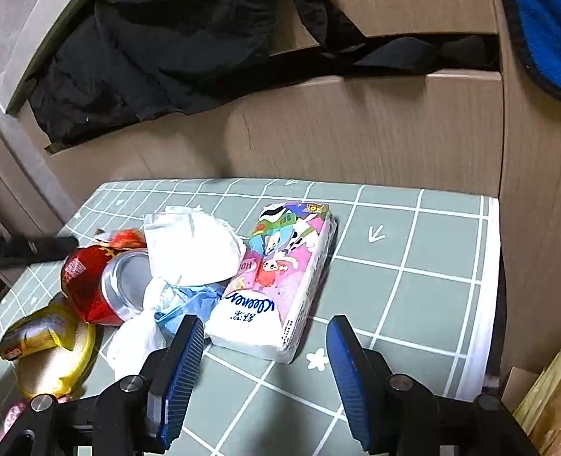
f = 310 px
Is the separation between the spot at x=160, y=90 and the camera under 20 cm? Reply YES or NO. NO
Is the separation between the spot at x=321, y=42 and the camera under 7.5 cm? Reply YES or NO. NO
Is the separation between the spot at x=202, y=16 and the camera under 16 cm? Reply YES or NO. NO
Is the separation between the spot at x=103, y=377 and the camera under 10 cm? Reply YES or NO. NO
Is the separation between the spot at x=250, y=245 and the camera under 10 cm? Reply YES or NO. NO
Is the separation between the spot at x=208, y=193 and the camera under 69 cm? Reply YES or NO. YES
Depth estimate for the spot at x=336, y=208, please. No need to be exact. Roughly 25 cm.
